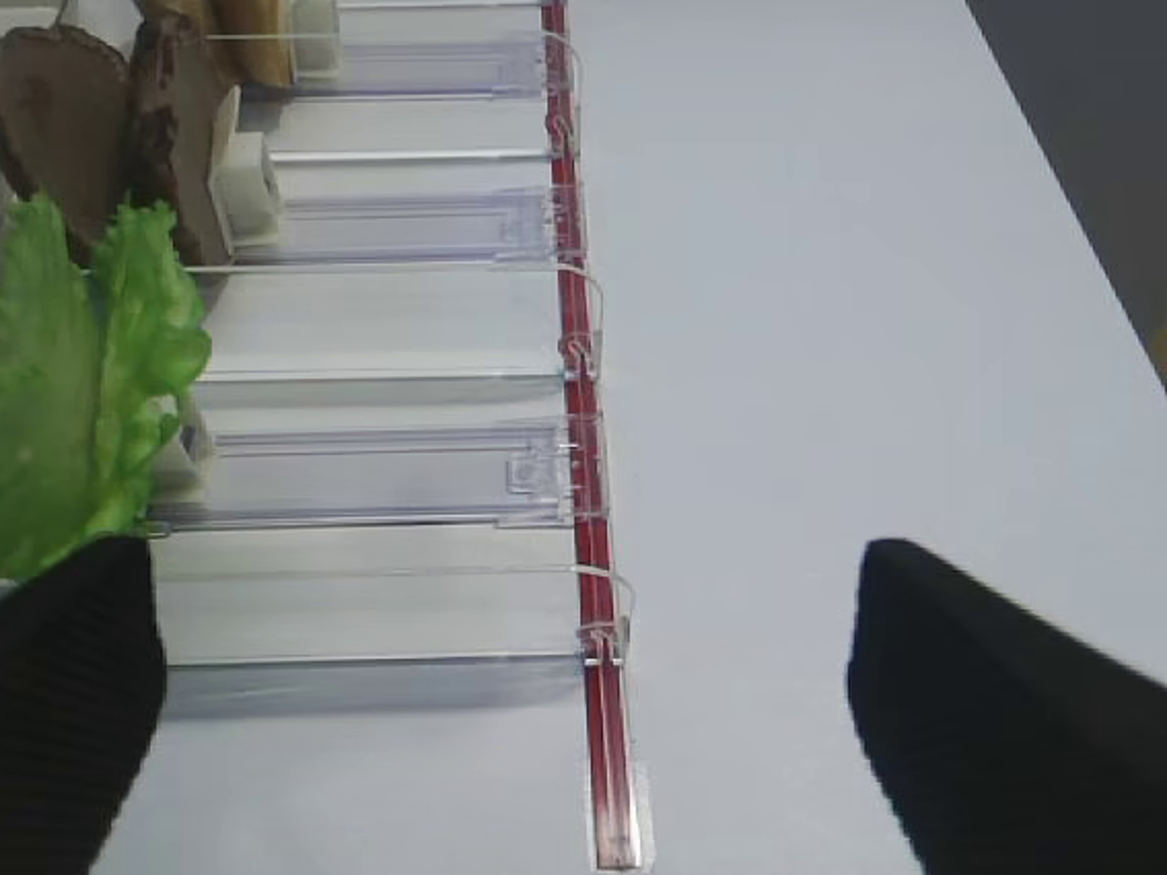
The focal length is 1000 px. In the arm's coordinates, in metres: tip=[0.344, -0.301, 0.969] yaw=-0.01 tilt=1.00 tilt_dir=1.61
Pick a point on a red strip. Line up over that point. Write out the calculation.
Red strip: pixel (581, 437)
Spot straight below the gripper: (550, 862)
Error right in the image ≈ 0.013 m
Error up in the image ≈ 0.131 m
Image right, in the arm's axes = (cos(yaw), sin(yaw)) = (cos(-0.01), sin(-0.01)) = (1.000, -0.010)
Image up, in the arm's axes = (-sin(yaw), cos(yaw)) = (0.010, 1.000)
Move = error right × image right + error up × image up = 0.013 × (1.000, -0.010) + 0.131 × (0.010, 1.000) = (0.014, 0.131) m
Goal = tip + move = (0.344, -0.301) + (0.014, 0.131) = (0.358, -0.170) m
Distance to move = √(0.014² + 0.131²) = 0.132 m
Lined up to begin with (within 0.02 m)? 0.132 ≥ 0.02, so no
